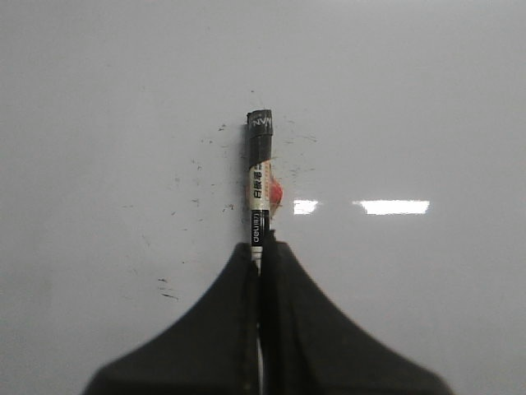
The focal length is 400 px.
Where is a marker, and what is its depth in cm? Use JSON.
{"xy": [260, 166], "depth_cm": 23.7}
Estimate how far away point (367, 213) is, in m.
0.343
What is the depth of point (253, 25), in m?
0.358
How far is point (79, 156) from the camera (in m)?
0.345
